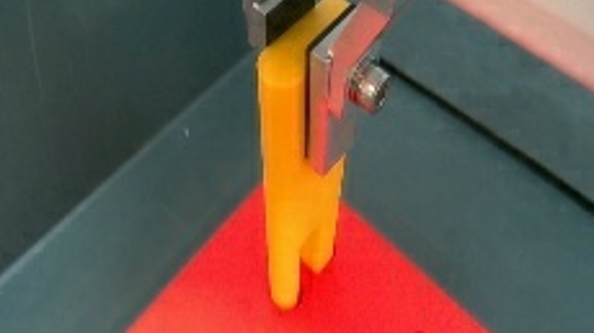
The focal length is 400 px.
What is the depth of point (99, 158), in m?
0.287
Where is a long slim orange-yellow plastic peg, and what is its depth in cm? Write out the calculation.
Pixel: (303, 205)
Edges: (295, 303), (303, 19)
Apparent size = sqrt((303 - 295)**2 + (303 - 19)**2) = 284 px
True size ~ 10.9 cm
Depth = focal length * true size / apparent size = 400 * 10.9 / 284 = 15.4 cm
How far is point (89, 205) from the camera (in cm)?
28.5
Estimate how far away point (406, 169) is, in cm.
31.9
